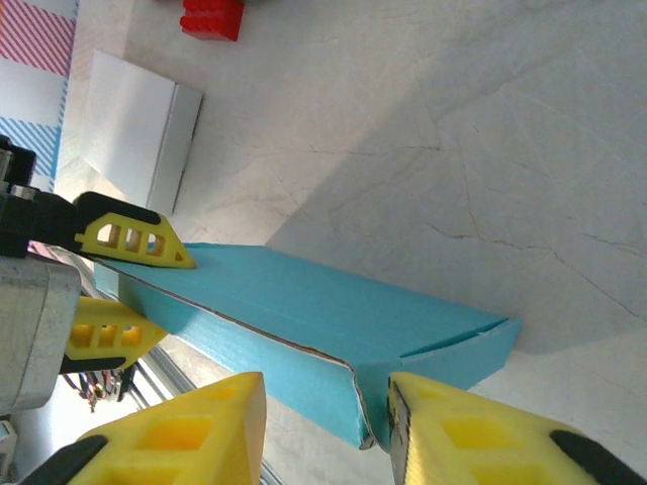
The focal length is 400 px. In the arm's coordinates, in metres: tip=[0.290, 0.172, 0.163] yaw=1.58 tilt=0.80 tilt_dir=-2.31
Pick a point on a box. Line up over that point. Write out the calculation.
Box: pixel (324, 323)
Where the gripper would land: (348, 383)
Gap right in the image ~ -0.031 m
Gap up in the image ~ 0.009 m
Image right, in the arm's axes = (cos(yaw), sin(yaw)) = (cos(1.58), sin(1.58)) = (-0.009, 1.000)
Image up, in the arm's axes = (-sin(yaw), cos(yaw)) = (-1.000, -0.009)
Move = gap right * image right + gap up * image up = -0.031 * (-0.009, 1.000) + 0.009 * (-1.000, -0.009) = (-0.009, -0.031) m
Goal = tip + move = (0.290, 0.172) + (-0.009, -0.031) = (0.281, 0.141) m
Length of the move = sqrt((-0.009)**2 + (-0.031)**2) = 0.032 m
Lined up before moving (within 0.02 m)? 0.032 >= 0.02, so no
